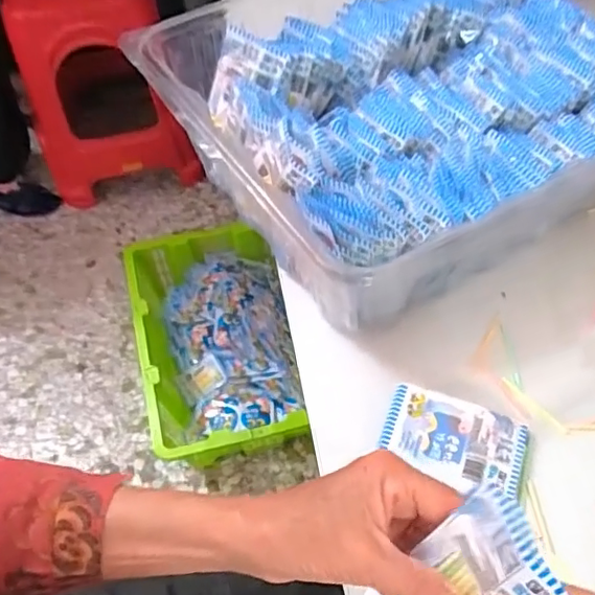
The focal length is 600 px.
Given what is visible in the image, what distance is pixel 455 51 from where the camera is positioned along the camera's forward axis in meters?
0.648

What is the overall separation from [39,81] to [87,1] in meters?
0.224

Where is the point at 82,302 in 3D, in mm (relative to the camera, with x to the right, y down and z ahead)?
(-458, 16, 1316)

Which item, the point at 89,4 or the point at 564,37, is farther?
the point at 89,4

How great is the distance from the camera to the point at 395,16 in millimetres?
615

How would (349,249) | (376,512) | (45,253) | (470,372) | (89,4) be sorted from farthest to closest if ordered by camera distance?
(45,253) > (89,4) > (470,372) > (349,249) > (376,512)

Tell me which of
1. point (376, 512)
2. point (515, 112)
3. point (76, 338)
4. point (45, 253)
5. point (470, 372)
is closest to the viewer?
point (376, 512)

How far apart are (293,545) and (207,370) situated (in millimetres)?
903

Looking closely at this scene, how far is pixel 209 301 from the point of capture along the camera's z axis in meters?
1.191

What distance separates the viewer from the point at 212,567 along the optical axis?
309 millimetres

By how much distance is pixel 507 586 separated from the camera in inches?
9.67

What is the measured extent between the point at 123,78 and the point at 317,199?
35.94 inches

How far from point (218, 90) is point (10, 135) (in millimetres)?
1133

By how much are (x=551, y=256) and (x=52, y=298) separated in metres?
1.103

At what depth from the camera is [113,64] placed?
122.2 centimetres

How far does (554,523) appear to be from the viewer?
411 mm

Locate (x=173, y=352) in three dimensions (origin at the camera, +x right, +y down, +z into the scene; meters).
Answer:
(-0.246, 0.113, 1.201)

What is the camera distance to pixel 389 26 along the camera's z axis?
0.609 m

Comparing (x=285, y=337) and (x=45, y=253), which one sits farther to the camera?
(x=45, y=253)

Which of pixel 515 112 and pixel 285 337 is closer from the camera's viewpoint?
pixel 515 112

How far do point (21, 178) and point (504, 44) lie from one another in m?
1.176

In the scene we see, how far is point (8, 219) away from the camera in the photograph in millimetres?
1452

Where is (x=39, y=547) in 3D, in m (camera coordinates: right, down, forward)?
(-0.136, 0.132, 0.312)
